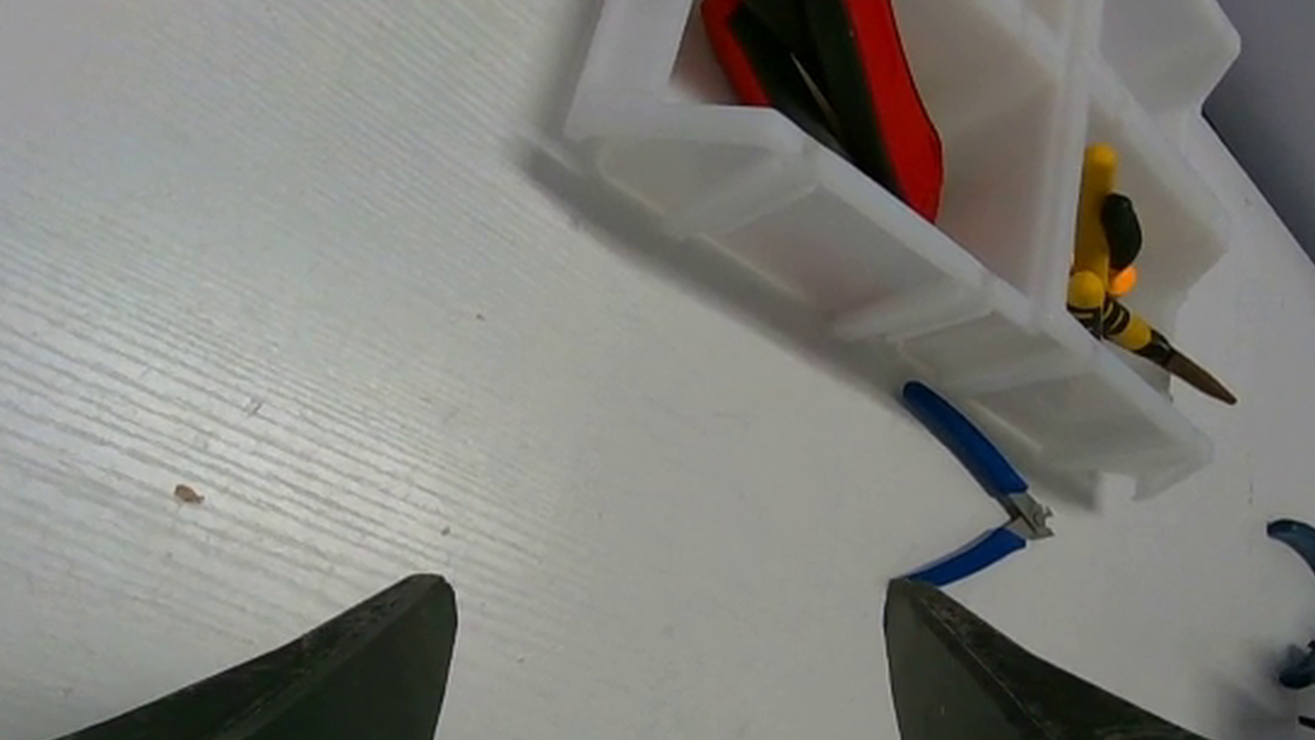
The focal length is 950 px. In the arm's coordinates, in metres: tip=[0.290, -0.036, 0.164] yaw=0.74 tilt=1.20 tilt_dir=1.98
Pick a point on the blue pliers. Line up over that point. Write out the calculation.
Blue pliers: pixel (940, 418)
Where the gripper would land: (347, 634)
Error right in the image ≈ 0.247 m
Error up in the image ≈ 0.102 m
Image right, in the arm's axes = (cos(yaw), sin(yaw)) = (cos(0.74), sin(0.74)) = (0.738, 0.674)
Image up, in the arm's axes = (-sin(yaw), cos(yaw)) = (-0.674, 0.738)
Move = error right · image right + error up · image up = 0.247 · (0.738, 0.674) + 0.102 · (-0.674, 0.738) = (0.114, 0.242) m
Goal = tip + move = (0.290, -0.036) + (0.114, 0.242) = (0.404, 0.206) m
Length of the move = √(0.114² + 0.242²) = 0.268 m
Lined up already (within 0.02 m)? 0.268 ≥ 0.02, so no
